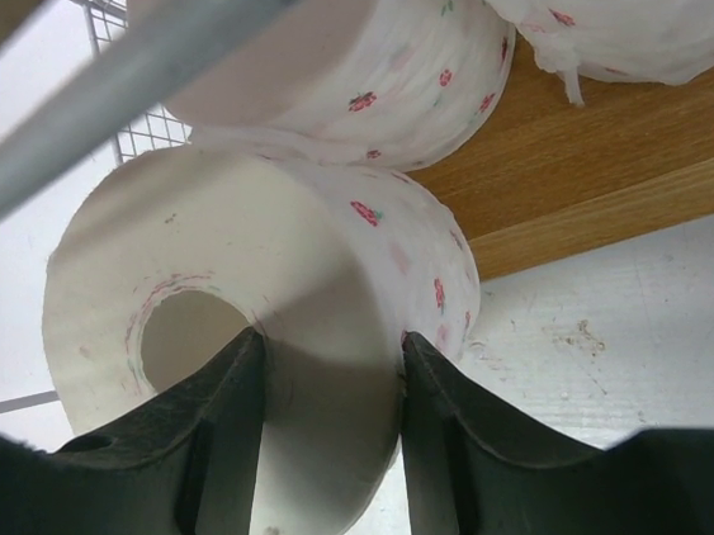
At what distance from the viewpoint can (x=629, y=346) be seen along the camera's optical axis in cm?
23.3

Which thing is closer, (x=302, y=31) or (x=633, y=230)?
(x=302, y=31)

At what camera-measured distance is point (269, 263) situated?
130 millimetres

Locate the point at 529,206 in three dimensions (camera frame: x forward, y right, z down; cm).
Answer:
(23.9, 7.4, -2.7)

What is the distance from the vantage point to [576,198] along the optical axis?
229 mm

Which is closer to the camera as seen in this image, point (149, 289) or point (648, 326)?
point (149, 289)

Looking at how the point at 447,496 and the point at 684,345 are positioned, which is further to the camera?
the point at 684,345

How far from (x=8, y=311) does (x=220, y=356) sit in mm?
457

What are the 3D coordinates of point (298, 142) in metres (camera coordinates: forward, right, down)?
(0.174, -0.019, -0.040)

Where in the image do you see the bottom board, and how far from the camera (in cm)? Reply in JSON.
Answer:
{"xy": [671, 138], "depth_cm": 21.1}

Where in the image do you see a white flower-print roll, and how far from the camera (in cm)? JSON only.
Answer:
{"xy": [291, 278], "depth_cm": 12.9}

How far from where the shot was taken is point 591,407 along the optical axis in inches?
9.52

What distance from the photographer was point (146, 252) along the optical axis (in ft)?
0.466

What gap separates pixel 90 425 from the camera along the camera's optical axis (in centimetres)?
15.8

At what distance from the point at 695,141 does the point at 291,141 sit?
152 millimetres

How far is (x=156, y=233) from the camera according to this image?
0.140 meters

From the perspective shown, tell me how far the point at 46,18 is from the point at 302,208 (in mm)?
421

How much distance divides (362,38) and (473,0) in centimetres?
5.7

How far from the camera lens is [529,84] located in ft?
0.772
